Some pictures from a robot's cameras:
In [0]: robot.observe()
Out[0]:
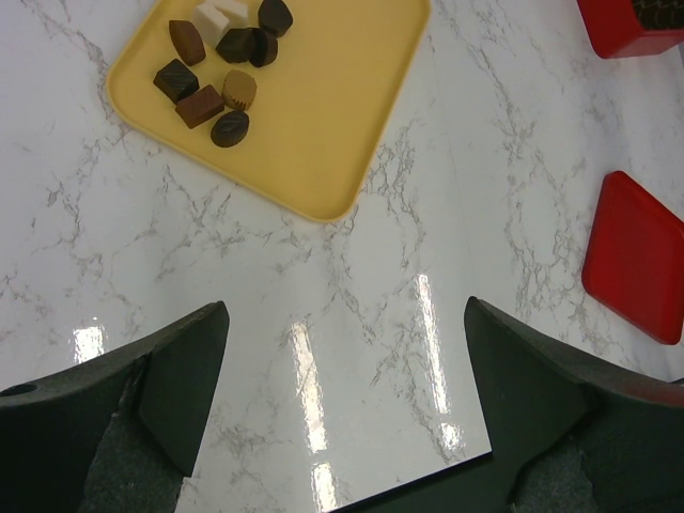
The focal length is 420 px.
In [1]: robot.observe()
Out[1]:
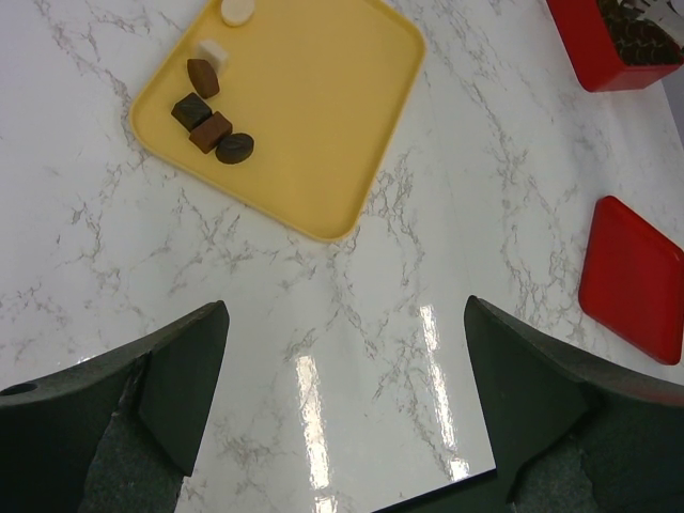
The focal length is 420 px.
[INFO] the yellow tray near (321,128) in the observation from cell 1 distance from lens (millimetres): 427
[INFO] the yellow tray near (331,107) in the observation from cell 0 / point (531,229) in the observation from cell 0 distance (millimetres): 269
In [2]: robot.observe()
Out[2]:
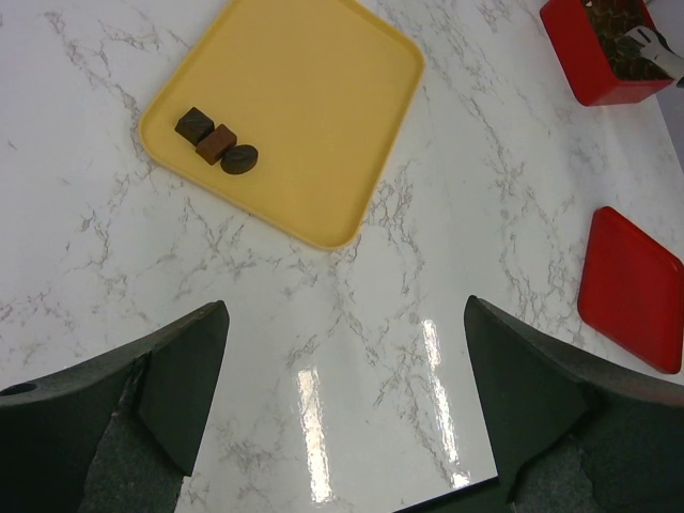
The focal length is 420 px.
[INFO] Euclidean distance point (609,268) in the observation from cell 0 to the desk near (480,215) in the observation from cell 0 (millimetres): 209
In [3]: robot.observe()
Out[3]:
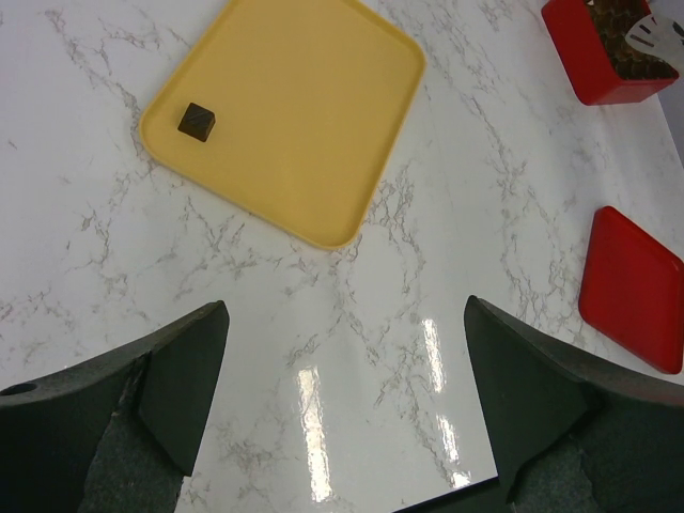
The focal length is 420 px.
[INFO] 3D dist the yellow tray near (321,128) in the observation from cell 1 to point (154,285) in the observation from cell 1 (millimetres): 221
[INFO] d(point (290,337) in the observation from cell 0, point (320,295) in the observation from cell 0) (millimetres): 45
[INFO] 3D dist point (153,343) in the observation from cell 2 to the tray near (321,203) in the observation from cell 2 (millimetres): 326
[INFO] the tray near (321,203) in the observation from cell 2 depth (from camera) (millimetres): 420
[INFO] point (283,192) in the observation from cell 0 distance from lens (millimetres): 368
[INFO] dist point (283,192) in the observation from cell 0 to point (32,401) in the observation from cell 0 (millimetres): 314
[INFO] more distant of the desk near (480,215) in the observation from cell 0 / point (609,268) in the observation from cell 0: point (609,268) in the observation from cell 0
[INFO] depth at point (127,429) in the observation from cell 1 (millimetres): 86
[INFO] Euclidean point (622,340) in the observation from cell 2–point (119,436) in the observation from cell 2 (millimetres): 606
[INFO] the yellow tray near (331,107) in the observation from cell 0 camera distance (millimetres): 400
